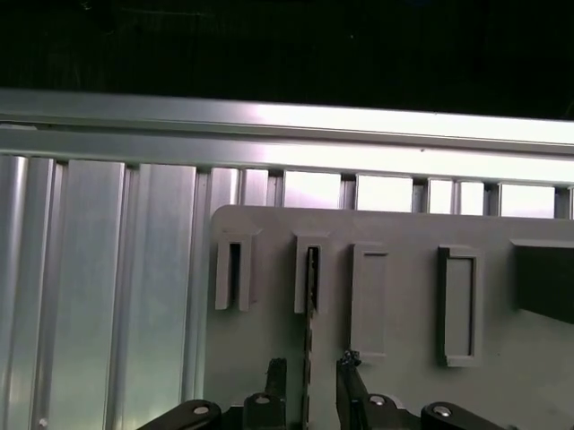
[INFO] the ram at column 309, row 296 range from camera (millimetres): 164
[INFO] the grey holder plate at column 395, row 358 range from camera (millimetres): 184
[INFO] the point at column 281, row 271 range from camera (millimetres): 185
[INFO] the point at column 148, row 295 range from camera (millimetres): 190
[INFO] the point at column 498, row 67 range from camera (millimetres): 974
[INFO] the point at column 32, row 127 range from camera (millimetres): 192
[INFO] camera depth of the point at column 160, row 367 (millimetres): 189
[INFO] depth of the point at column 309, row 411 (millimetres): 183
